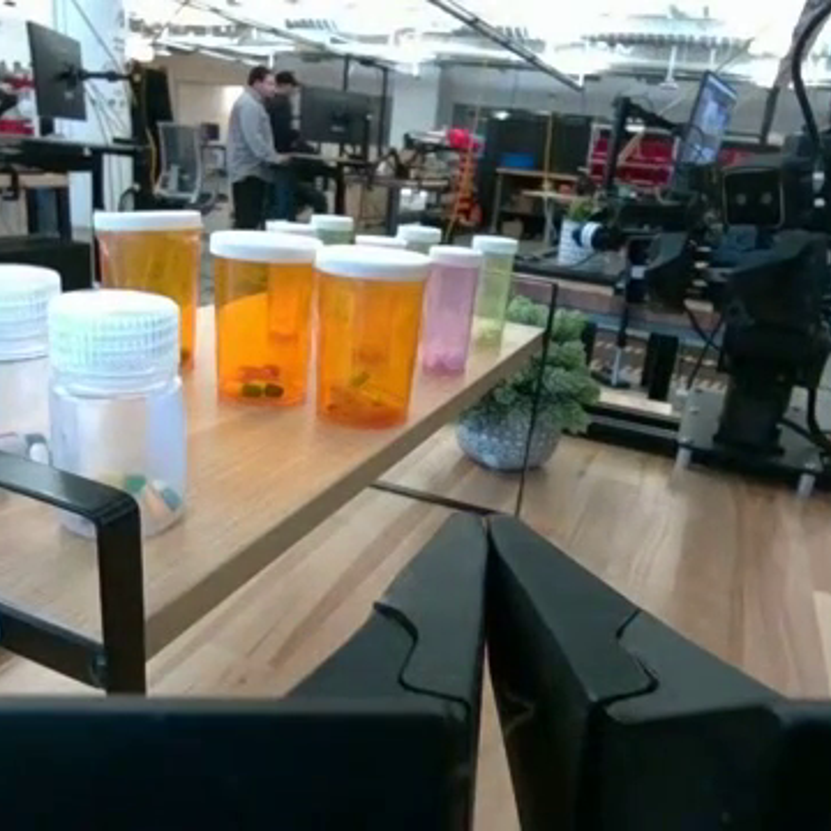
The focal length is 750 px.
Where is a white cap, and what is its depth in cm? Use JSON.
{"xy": [255, 245], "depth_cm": 28.7}
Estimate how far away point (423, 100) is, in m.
4.144
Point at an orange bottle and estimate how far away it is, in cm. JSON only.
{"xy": [372, 278], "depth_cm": 27.4}
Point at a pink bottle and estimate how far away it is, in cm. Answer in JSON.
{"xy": [455, 261], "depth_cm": 36.7}
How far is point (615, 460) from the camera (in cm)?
70.2
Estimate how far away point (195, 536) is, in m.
0.207
